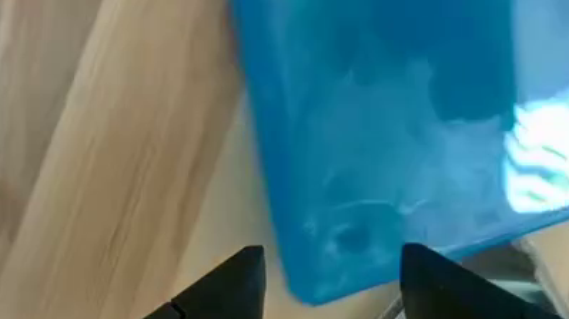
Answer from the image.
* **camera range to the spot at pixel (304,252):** 133 mm
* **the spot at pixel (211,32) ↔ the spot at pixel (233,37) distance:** 6 mm
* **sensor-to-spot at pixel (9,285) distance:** 118 mm
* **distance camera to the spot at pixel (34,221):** 120 mm
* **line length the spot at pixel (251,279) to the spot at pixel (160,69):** 71 mm
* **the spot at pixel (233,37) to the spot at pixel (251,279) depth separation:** 52 mm
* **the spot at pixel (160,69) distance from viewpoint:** 130 mm
